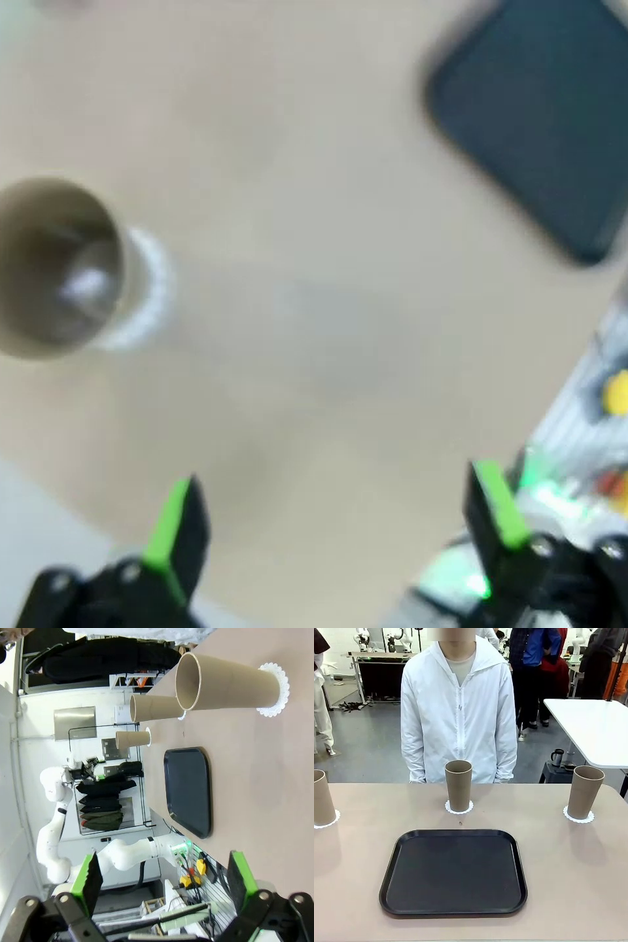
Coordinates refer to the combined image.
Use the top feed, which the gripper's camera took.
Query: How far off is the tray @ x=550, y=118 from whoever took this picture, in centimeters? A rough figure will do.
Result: 40
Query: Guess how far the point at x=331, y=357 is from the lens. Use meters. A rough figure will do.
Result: 0.37
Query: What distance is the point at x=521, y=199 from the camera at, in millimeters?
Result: 394
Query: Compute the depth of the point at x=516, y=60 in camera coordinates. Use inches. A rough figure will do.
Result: 16
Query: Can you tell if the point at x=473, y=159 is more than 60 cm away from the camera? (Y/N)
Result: N
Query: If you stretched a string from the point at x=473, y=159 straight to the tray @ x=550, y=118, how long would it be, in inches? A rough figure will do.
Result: 4
